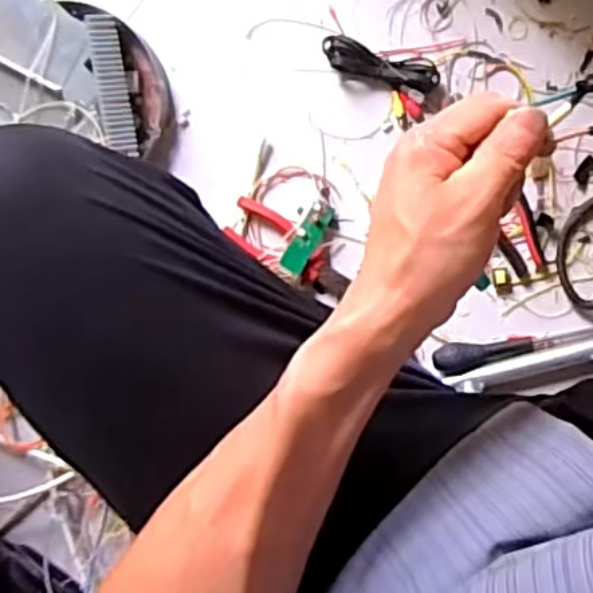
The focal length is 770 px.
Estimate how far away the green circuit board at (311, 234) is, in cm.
79.8
